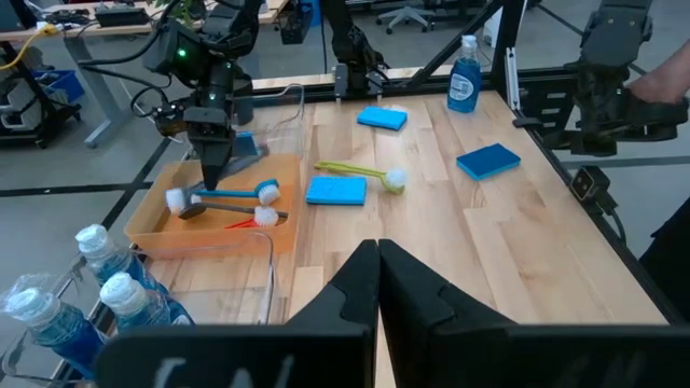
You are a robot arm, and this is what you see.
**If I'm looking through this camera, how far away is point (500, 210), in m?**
0.584m

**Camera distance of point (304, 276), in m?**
0.513m

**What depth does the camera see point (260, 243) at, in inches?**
21.1in

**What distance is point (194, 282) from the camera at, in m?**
0.520m

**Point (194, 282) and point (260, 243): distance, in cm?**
11.2cm

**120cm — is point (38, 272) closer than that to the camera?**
no

